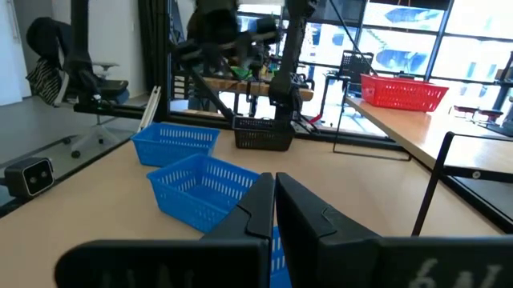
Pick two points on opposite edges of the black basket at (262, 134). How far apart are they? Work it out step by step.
Real size ~ 13.9 cm
Edge pixels: (235, 132), (293, 136)
Size in pixels = sqrt((293 - 235)**2 + (136 - 132)**2) = 58 px
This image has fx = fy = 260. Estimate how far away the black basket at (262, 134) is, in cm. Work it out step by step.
Distance from the camera = focal length * real size / size in pixels = 260 * 13.9 / 58 = 62.3 cm
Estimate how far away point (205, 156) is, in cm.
43.7
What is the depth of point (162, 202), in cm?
36.6
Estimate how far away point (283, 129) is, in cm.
73.6
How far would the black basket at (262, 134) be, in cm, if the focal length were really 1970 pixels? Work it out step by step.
Distance from the camera = focal length * real size / size in pixels = 1970 * 13.9 / 58 = 472.1 cm
